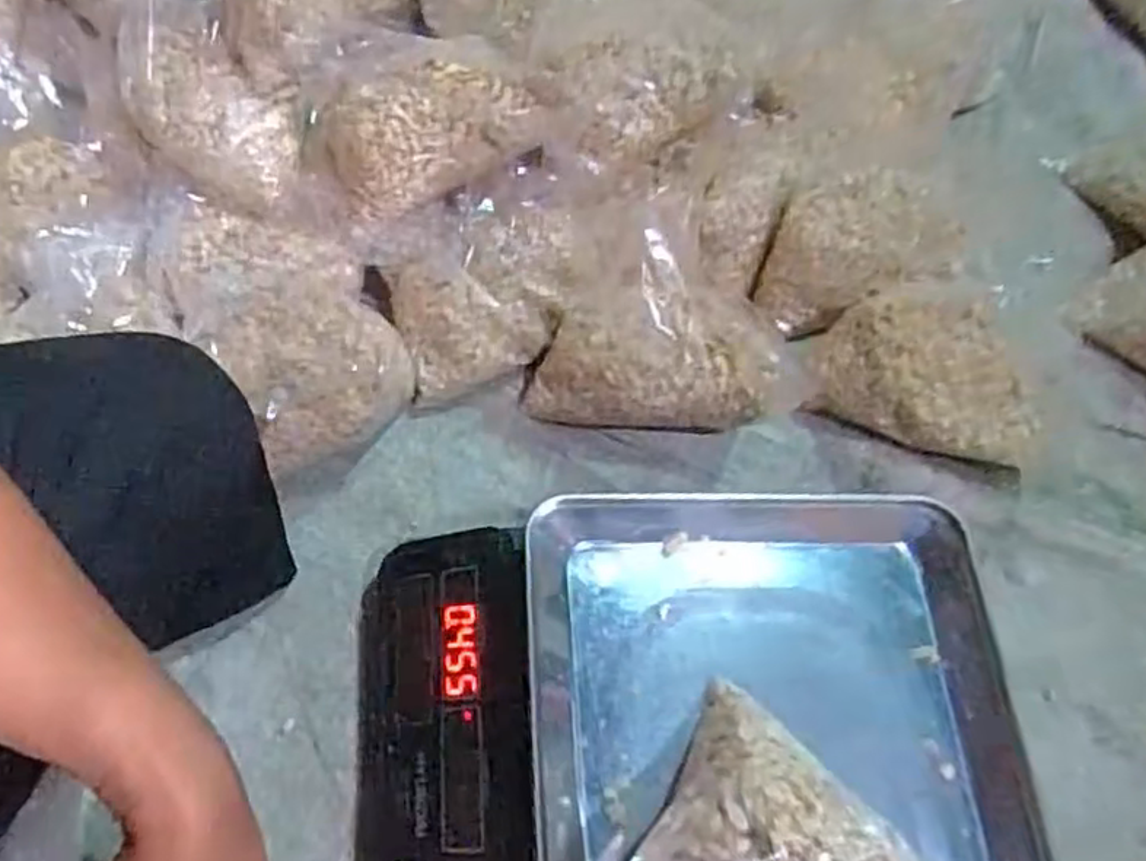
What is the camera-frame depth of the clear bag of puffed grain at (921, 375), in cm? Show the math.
Edges: (805, 404), (1032, 404)
Real size parallel to the image plane ~ 15.4 cm
Size in pixels = 1032 - 805 = 227 px
Focal length ~ 890 px
Depth = focal length * real size / size in pixels = 890 * 15.4 / 227 = 60.4 cm
